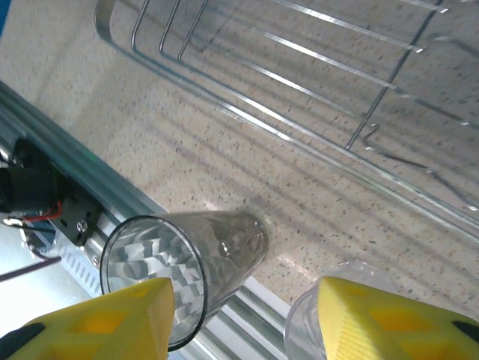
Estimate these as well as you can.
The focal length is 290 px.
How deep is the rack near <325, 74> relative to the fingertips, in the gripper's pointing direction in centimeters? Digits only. 21.4
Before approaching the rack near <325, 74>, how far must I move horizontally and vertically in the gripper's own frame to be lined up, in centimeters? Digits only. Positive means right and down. (7.5, -4.3)
